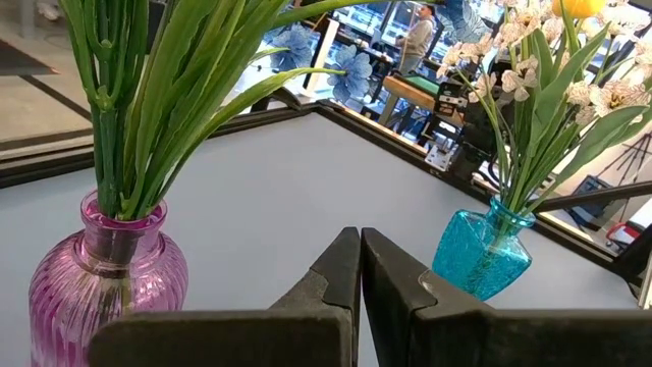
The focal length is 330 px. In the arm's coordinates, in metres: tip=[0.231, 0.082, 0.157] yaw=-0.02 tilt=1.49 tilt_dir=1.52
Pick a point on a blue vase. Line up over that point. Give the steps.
Blue vase: at (483, 259)
Where the gripper would land: below the image
Gap right in the image ~ 0.189 m
Gap up in the image ~ 0.182 m
Image right, in the arm's axes = (cos(yaw), sin(yaw)) = (cos(-0.02), sin(-0.02)) = (1.000, -0.020)
Image up, in the arm's axes = (-sin(yaw), cos(yaw)) = (0.020, 1.000)
Move = gap right * image right + gap up * image up = 0.189 * (1.000, -0.020) + 0.182 * (0.020, 1.000) = (0.193, 0.178) m
Goal = tip + move = (0.231, 0.082) + (0.193, 0.178) = (0.424, 0.260) m
Length of the move = sqrt(0.193**2 + 0.178**2) = 0.263 m
Lined up before moving (within 0.02 m)? 0.263 >= 0.02, so no
